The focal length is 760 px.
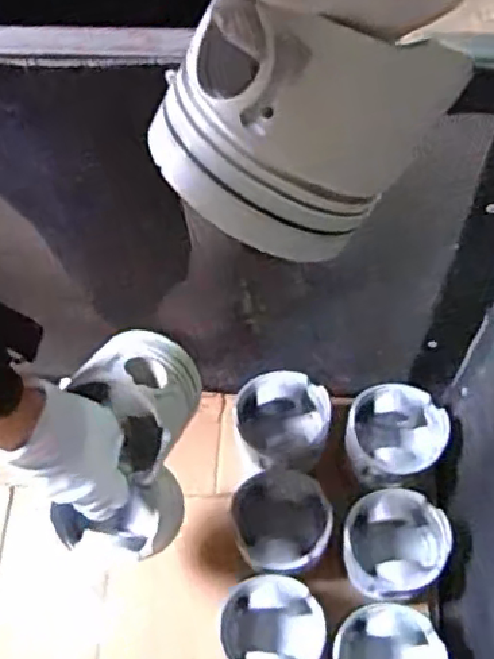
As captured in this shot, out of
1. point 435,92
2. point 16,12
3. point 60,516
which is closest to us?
point 435,92

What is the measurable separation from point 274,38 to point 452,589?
577 millimetres

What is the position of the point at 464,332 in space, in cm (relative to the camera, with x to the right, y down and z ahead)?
(19.1, 0.4, 66.5)

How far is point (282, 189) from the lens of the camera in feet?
0.91

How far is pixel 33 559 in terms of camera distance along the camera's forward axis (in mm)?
750

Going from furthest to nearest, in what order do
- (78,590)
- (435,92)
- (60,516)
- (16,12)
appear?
1. (78,590)
2. (60,516)
3. (16,12)
4. (435,92)

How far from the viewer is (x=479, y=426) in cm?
66.0

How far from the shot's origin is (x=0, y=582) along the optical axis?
741 millimetres

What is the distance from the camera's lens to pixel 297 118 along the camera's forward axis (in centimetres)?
26.1

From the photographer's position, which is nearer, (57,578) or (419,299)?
(419,299)

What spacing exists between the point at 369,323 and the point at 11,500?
0.41m

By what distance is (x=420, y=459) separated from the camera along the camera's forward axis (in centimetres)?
72.6

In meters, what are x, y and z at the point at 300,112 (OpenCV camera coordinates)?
(0.018, -0.072, 0.260)

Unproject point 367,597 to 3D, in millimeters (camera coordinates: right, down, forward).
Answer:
(109, 243, 671)

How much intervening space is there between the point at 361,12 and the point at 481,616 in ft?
1.76

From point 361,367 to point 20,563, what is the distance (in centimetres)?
39.5

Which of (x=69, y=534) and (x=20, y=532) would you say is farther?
(x=20, y=532)

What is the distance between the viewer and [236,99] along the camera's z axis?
0.869 feet

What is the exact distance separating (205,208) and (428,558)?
0.53 m

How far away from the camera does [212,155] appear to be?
0.910ft

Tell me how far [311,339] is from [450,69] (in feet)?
1.65

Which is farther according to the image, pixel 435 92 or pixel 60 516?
pixel 60 516

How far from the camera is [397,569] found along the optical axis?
66.3 centimetres
